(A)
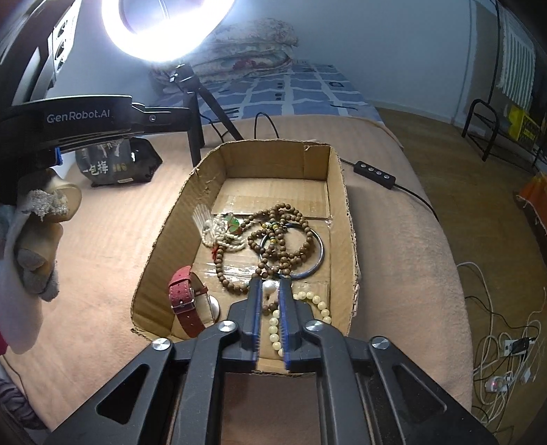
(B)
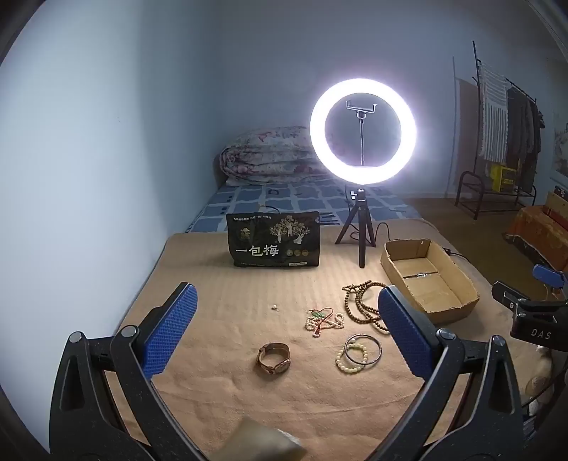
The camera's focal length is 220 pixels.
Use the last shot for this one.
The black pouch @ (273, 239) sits 55 centimeters from the camera.
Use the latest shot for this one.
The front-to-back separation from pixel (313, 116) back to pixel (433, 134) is 115 centimeters.
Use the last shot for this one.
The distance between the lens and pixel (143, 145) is 53 centimeters.
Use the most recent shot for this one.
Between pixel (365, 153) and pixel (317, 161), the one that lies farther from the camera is pixel (317, 161).
